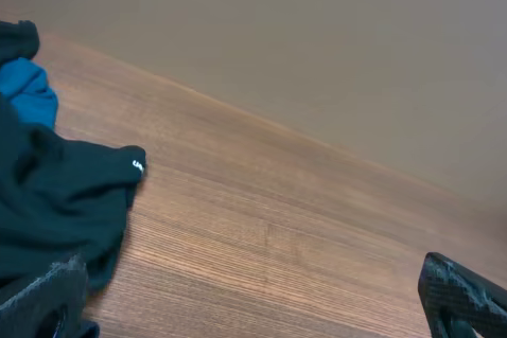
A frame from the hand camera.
Input: The gripper must shift which way to line up with the black garment near (25, 193), left or right?
[1] left
[2] right
Output: 1
Input: Could you estimate how far the cloth near (20, 83) is from the fingertips of the gripper?
[1] 26.9 centimetres
[2] 41.1 centimetres
Output: 2
Input: From the fingertips, how far forward (along the gripper axis) is the black garment near (25, 193)?
[1] 22.9 centimetres
[2] 15.4 centimetres
Output: 2
